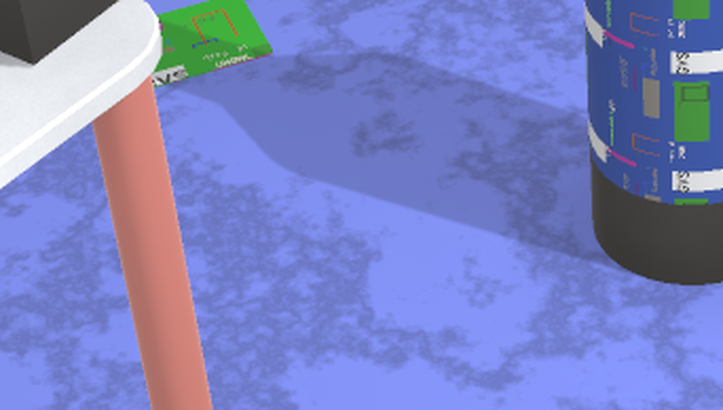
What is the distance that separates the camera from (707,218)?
0.82m

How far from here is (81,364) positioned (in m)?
0.84

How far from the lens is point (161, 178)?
23.14 inches

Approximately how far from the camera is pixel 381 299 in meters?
0.85

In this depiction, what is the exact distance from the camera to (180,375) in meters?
0.63

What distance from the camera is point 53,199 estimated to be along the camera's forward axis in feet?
3.01

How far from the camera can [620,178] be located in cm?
82.6
